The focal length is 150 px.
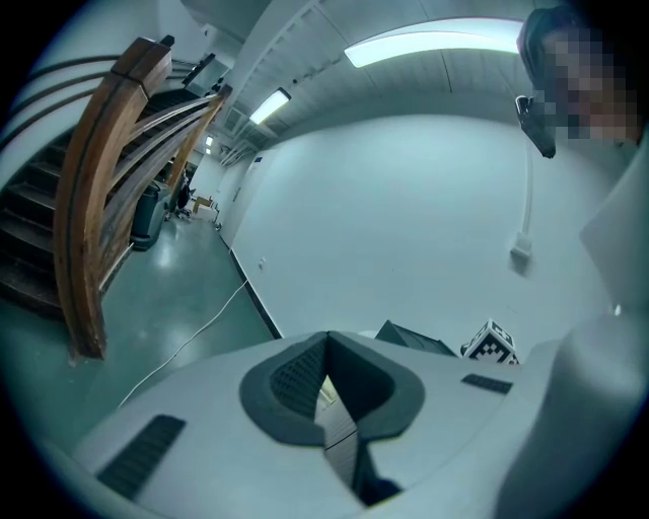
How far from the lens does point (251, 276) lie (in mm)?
1663

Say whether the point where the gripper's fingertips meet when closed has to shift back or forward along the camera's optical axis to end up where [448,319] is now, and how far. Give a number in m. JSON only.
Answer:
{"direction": "forward", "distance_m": 0.418}

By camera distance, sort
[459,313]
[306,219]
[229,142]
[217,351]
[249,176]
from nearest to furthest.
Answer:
1. [459,313]
2. [217,351]
3. [306,219]
4. [249,176]
5. [229,142]

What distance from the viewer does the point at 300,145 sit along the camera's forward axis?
5.854 feet

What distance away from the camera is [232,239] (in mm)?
2421

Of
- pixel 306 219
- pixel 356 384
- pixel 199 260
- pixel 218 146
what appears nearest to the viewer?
pixel 356 384

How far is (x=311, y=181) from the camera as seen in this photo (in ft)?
4.51

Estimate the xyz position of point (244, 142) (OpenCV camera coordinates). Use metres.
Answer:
(-1.989, -2.902, 3.029)

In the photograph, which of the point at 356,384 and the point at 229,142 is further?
the point at 229,142

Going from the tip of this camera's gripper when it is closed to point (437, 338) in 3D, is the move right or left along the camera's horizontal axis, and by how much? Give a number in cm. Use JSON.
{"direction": "right", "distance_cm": 48.7}

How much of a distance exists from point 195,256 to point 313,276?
5.818 feet

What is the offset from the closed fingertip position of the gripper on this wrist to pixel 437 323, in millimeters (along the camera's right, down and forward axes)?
(490, 237, 443)

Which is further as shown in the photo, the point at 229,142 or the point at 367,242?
the point at 229,142

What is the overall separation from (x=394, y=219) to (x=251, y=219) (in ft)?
6.43

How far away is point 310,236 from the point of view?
1.19 m

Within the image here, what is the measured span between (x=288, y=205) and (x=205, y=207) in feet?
13.71

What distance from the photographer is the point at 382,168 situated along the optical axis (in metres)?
0.92

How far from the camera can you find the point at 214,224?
364.1 centimetres

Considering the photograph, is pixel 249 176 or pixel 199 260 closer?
pixel 199 260

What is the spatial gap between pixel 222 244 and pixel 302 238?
222.8 cm

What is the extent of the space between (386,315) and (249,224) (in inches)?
82.66

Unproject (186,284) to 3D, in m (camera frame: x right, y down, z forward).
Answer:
(-1.327, 0.253, 1.162)

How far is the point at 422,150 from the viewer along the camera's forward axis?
756 mm

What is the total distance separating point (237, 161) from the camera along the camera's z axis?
4.38 m

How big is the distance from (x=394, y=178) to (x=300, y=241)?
0.84 meters

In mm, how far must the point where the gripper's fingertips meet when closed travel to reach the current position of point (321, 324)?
902

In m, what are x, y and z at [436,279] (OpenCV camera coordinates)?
(0.512, 0.097, 0.605)
